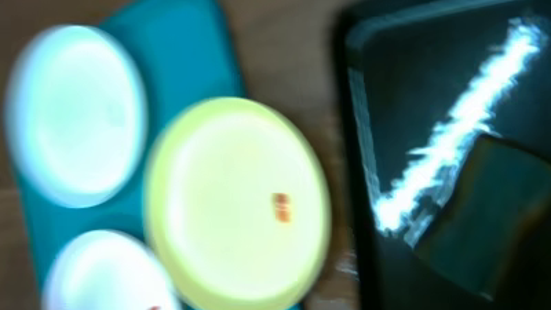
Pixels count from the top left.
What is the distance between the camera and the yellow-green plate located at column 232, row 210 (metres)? 0.391 m
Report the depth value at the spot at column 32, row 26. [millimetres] 544 mm
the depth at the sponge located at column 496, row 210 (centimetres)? 31.2 cm
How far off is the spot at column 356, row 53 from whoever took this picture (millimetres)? 360 mm
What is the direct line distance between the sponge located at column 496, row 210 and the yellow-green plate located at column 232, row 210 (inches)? 8.1 in
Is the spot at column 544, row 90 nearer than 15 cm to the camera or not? No
